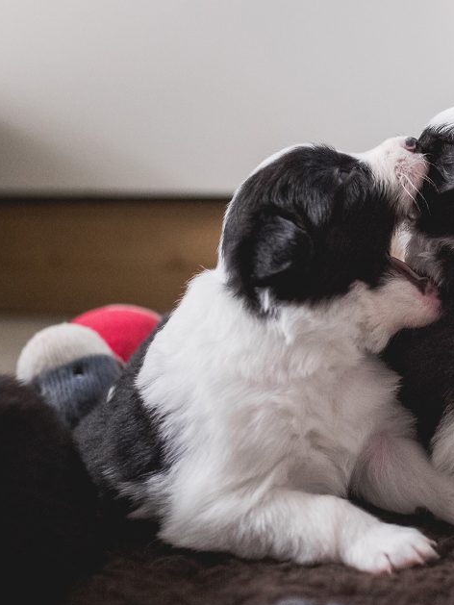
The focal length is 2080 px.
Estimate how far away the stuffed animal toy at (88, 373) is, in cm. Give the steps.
Endpoints: (158, 313), (61, 418)
True span ≈ 7.5 cm
Apparent span = √((158 - 61)² + (418 - 313)²) = 143 px
Distance = focal length · true span / apparent span = 2080 · 7.5 / 143 = 109.1 cm
